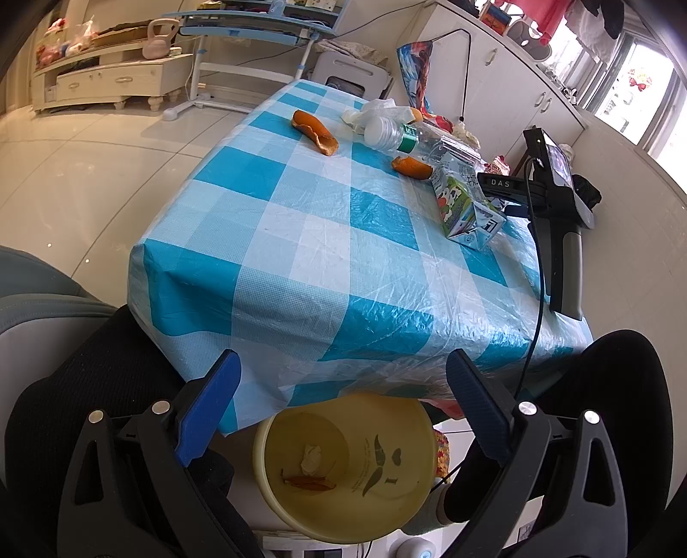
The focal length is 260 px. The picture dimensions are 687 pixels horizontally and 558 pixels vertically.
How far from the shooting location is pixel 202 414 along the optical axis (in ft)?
0.23

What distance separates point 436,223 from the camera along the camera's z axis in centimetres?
22.0

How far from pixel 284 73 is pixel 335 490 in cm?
162.9

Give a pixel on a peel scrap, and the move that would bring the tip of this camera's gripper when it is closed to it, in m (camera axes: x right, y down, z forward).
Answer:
[307, 483], offset (-0.059, 0.319, 0.223)

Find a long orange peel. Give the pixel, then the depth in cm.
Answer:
(314, 132), 22.2 cm

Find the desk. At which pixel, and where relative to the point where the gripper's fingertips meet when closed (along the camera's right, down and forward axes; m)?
[301,241], offset (-0.022, -0.055, 0.010)

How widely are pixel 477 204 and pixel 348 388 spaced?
18.5 centimetres

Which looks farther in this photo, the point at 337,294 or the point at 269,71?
the point at 269,71

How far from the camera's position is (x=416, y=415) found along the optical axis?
11.23 inches

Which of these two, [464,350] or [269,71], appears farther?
[269,71]

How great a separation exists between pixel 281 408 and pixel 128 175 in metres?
0.93

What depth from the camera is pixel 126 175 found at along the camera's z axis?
2.063 feet

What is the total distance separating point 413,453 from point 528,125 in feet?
5.20

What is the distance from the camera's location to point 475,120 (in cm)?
105.0

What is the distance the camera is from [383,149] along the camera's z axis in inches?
9.91

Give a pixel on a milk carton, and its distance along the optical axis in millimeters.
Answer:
(466, 206), 193 millimeters

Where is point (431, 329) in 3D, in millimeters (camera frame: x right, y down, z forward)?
(50, 28, 140)

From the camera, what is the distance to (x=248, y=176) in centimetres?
15.9

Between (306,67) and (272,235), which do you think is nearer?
(272,235)

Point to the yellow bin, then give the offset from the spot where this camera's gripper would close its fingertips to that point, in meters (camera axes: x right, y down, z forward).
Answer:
[344,464], offset (0.004, 0.299, 0.261)

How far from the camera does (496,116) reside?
1.01m

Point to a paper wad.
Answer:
[312, 458]

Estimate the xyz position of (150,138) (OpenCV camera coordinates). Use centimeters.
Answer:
(-80.1, -58.6, 77.6)
